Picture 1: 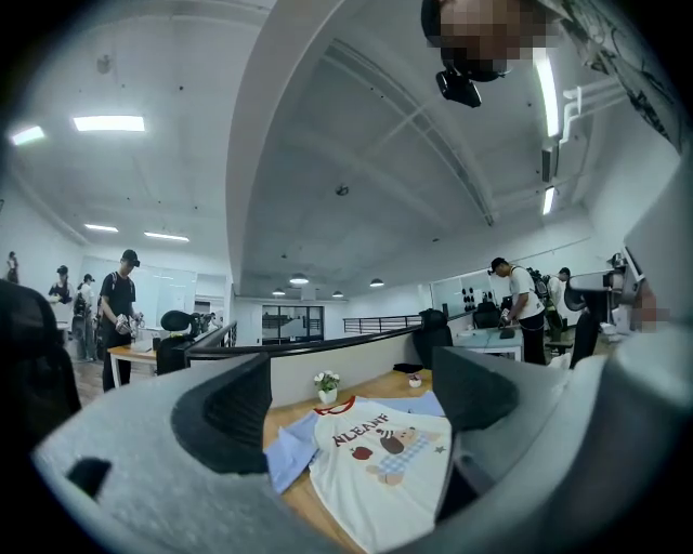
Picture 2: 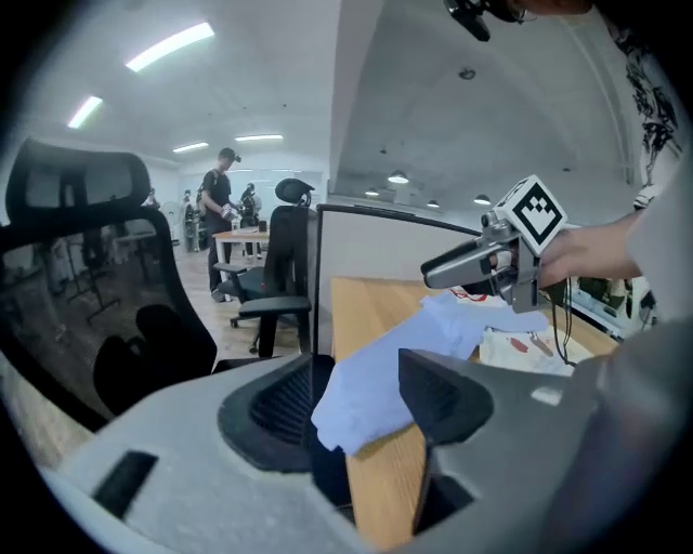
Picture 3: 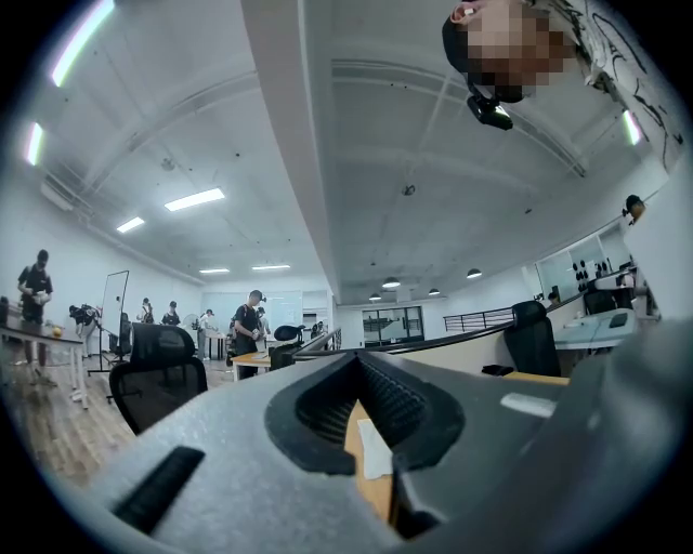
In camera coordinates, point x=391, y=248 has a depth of 16.0 ft.
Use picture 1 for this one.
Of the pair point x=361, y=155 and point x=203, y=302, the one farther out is point x=203, y=302.
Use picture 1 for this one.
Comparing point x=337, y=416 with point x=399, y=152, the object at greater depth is point x=399, y=152.
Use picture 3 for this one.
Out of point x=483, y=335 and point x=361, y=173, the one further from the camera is point x=361, y=173.
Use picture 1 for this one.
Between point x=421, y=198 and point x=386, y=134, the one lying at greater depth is point x=421, y=198.
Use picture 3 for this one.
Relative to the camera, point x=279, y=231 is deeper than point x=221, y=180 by 6.0 ft.
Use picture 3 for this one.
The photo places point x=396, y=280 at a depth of 14.9 ft.
